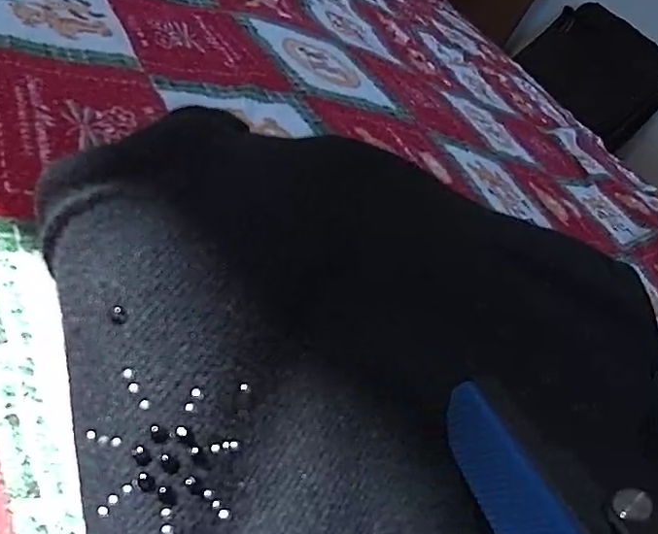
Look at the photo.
The surface at (9,99) has a depth from the camera of 159 mm.
The surface at (303,85) has a depth from the camera of 287 mm.
The surface at (77,62) has a depth from the camera of 197 mm.
The surface at (510,24) has a depth from the camera of 2213 mm.
The surface at (502,488) has a depth from the camera of 95 mm.
The surface at (190,85) has a depth from the camera of 233 mm.
Relative to the camera, the surface at (345,506) sits at a depth of 105 mm.
